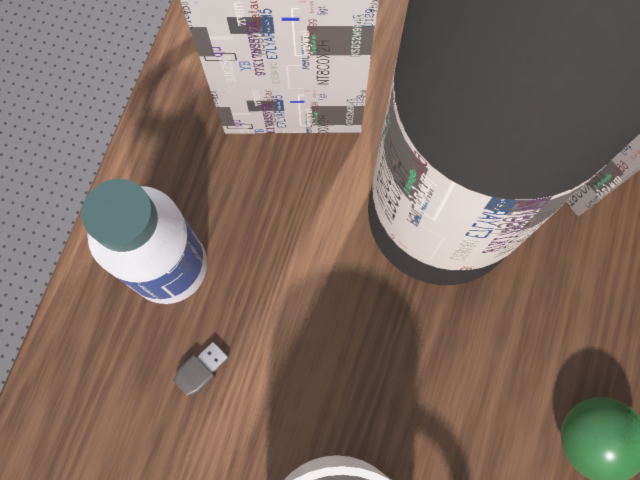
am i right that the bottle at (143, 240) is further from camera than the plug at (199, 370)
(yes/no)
no
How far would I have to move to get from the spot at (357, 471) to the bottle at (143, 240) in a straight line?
0.134 m
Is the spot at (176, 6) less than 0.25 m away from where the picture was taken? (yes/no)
no
